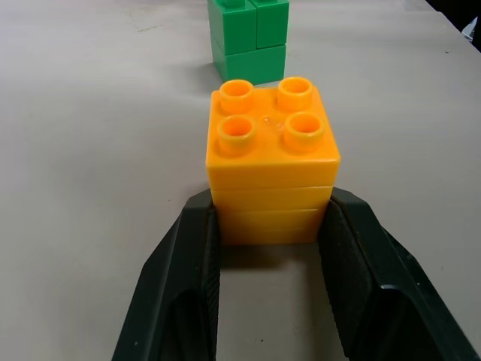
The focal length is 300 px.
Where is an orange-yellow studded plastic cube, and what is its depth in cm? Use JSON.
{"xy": [271, 159], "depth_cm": 7.3}
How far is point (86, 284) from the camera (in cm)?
8.4
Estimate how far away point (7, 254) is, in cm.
9.2
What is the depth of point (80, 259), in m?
0.090
